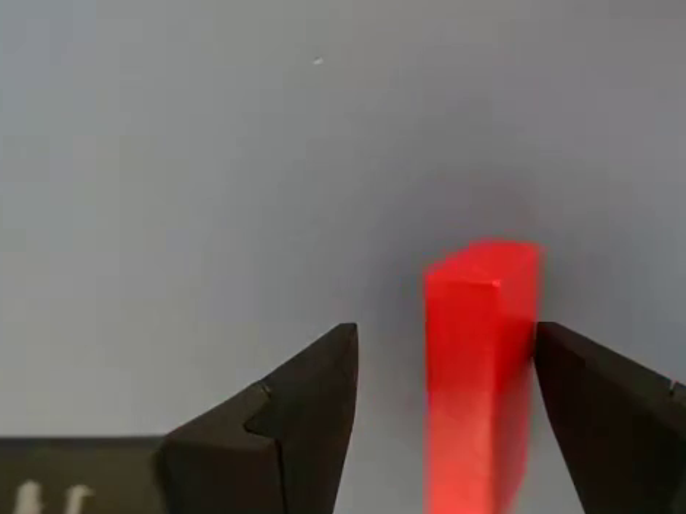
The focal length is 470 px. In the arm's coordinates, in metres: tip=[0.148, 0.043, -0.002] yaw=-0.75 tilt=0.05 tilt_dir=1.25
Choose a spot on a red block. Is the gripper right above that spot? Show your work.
Red block: at (479, 377)
Where the gripper would land: (447, 339)
Gap right in the picture ~ 0.006 m
Gap up in the picture ~ 0.001 m
Picture right, in the arm's axes = (cos(yaw), sin(yaw)) = (cos(-0.75), sin(-0.75)) = (0.732, -0.682)
Picture up, in the arm's axes = (-sin(yaw), cos(yaw)) = (0.682, 0.732)
Move = gap right * picture right + gap up * picture up = 0.006 * (0.732, -0.682) + 0.001 * (0.682, 0.732) = (0.005, -0.003) m
Goal = tip + move = (0.148, 0.043) + (0.005, -0.003) = (0.153, 0.040) m
Distance to move = sqrt(0.005**2 + (-0.003)**2) = 0.006 m
Lined up (within 0.02 m)? 0.006 < 0.02, so yes
